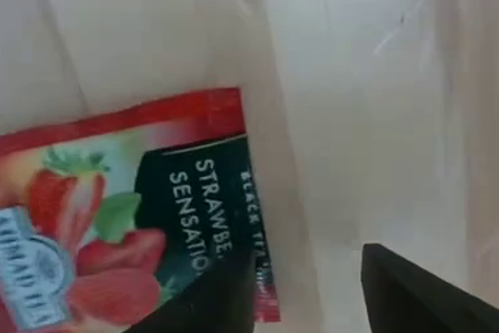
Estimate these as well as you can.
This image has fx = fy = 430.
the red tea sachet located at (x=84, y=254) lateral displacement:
6 cm to the left.
